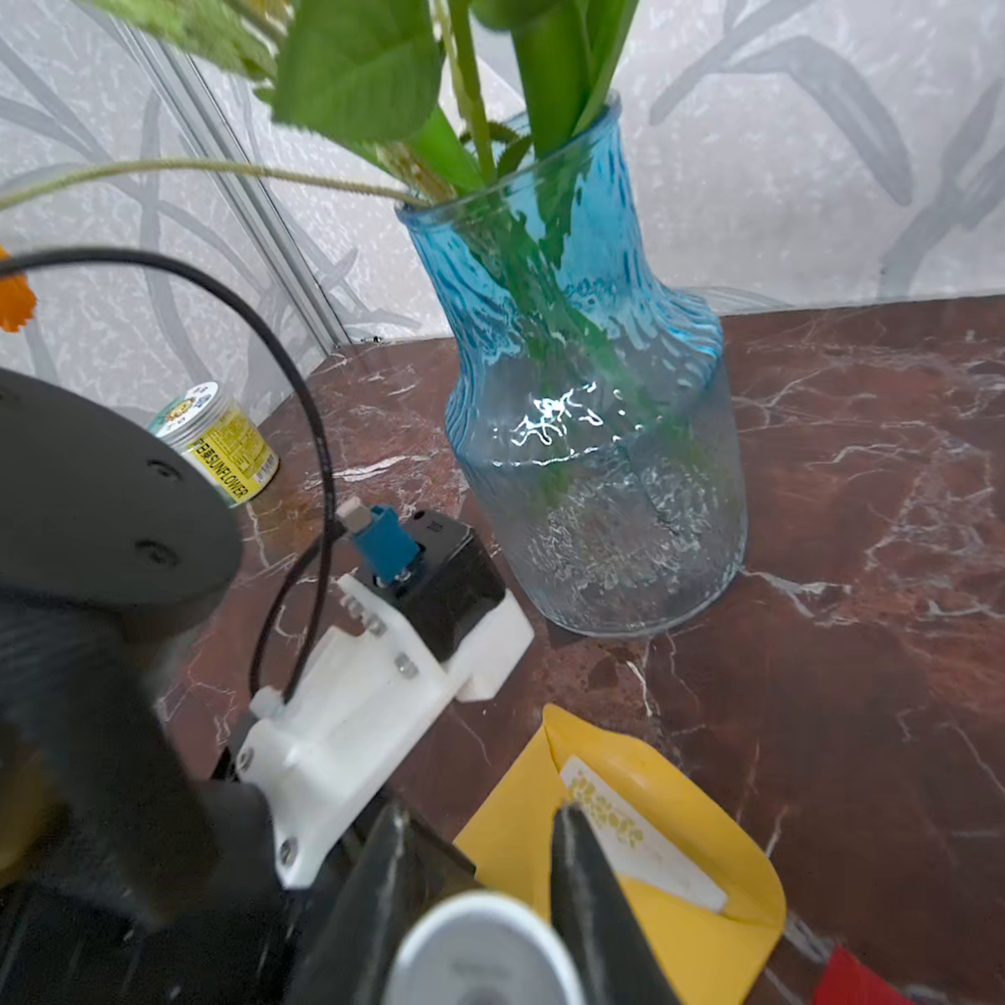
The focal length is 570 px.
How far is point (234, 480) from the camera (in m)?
0.52
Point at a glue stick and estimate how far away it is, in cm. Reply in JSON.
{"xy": [479, 948], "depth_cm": 6.7}
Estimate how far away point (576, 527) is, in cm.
23.2
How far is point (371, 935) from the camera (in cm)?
6.6
